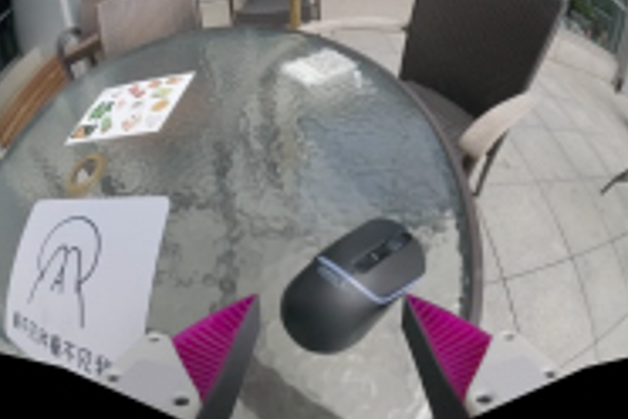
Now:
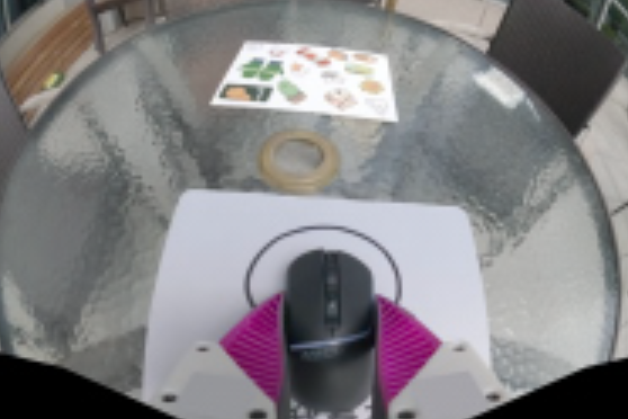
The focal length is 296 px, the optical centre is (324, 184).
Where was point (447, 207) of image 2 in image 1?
[158, 197]
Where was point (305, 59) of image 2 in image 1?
[130, 94]
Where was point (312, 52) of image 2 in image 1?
[138, 87]
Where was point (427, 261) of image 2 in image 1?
[119, 242]
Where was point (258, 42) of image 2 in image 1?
[112, 87]
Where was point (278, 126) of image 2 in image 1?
[87, 152]
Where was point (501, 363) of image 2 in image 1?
hidden
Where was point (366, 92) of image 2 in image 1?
[152, 111]
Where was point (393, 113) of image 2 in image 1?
[159, 124]
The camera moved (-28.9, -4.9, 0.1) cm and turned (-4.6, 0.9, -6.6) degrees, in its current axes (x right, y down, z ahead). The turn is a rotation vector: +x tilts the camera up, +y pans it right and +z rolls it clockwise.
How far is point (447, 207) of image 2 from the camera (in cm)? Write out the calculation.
Match in image 1: (158, 197)
Lens distortion: too large to triangulate
Depth by eye: about 25.9 cm
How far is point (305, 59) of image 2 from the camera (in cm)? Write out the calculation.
Match in image 1: (130, 94)
Lens distortion: too large to triangulate
Depth by eye: about 38.5 cm
